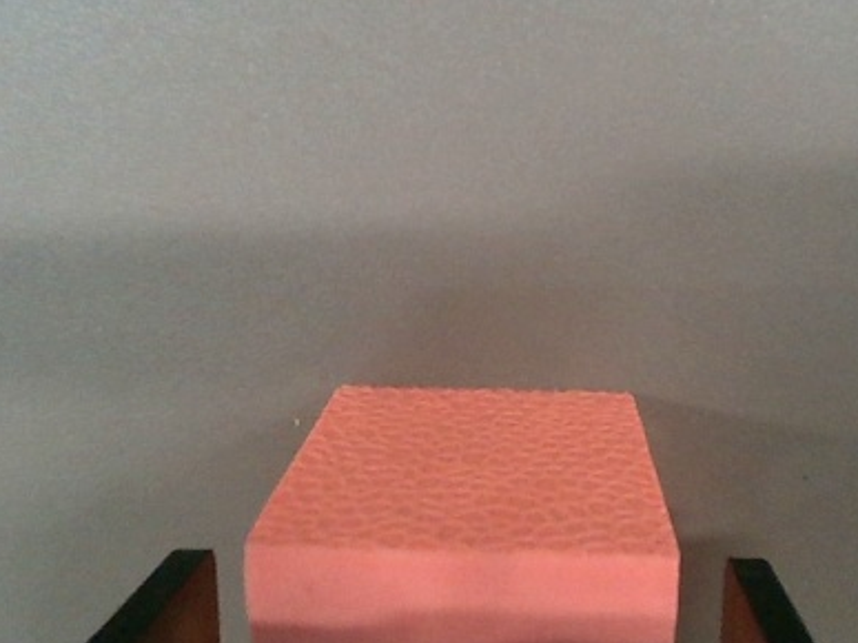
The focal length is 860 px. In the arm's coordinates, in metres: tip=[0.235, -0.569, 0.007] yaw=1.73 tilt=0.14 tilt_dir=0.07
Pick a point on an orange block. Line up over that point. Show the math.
Orange block: pixel (462, 566)
Where the gripper would land: (471, 600)
Offset right in the picture ≈ 0.003 m
Offset up in the picture ≈ 0.034 m
Picture right, in the arm's axes = (cos(yaw), sin(yaw)) = (cos(1.73), sin(1.73)) = (-0.159, 0.987)
Picture up, in the arm's axes = (-sin(yaw), cos(yaw)) = (-0.987, -0.159)
Move = offset right * picture right + offset up * picture up = 0.003 * (-0.159, 0.987) + 0.034 * (-0.987, -0.159) = (-0.034, -0.002) m
Target = tip + move = (0.235, -0.569) + (-0.034, -0.002) = (0.201, -0.571) m
Distance to move = sqrt((-0.034)^2 + (-0.002)^2) = 0.034 m
Lined up already (within 0.02 m)? 0.034 >= 0.02, so no
